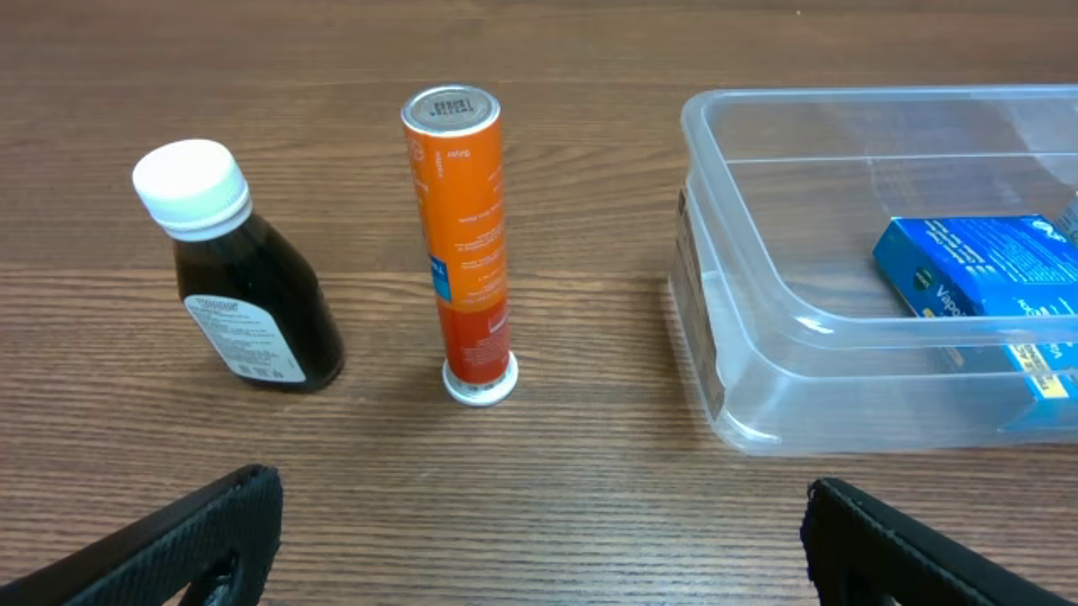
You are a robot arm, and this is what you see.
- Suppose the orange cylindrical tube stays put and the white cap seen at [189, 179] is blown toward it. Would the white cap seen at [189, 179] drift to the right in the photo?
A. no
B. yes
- B
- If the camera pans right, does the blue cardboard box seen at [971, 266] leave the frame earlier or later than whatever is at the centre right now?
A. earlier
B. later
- B
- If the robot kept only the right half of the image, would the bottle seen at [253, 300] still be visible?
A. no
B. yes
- A
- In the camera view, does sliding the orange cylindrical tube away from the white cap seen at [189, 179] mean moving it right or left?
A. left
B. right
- B
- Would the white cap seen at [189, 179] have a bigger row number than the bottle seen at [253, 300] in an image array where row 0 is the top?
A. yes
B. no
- B
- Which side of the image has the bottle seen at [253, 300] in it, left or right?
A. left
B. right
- A
